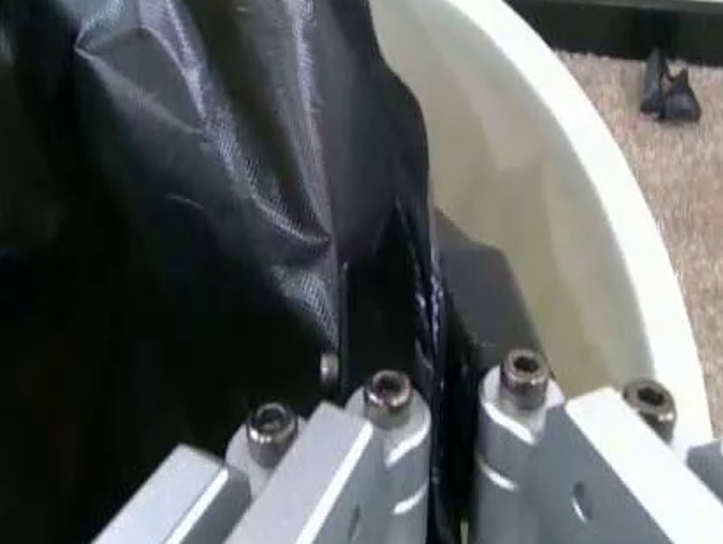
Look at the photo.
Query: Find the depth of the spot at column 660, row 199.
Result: About 0.471 metres.
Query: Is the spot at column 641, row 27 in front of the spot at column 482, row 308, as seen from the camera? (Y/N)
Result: N.
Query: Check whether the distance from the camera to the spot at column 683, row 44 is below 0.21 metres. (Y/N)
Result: N.
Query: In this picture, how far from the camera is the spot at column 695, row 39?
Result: About 0.504 metres.
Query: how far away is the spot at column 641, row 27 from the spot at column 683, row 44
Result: About 0.043 metres.
